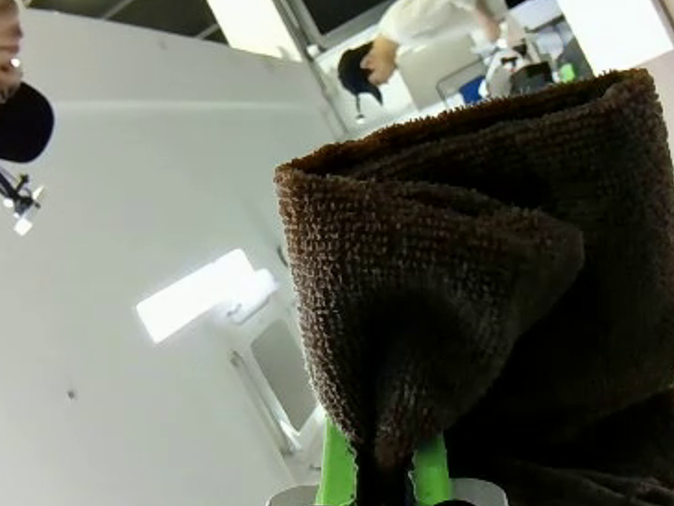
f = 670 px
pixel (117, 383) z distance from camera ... 2.34 metres
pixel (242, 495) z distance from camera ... 2.66 metres
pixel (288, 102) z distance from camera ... 5.04 metres
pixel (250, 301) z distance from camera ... 3.36 metres
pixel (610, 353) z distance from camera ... 0.14 metres
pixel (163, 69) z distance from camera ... 3.57 metres
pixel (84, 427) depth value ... 2.12 metres
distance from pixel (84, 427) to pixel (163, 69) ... 2.17 metres
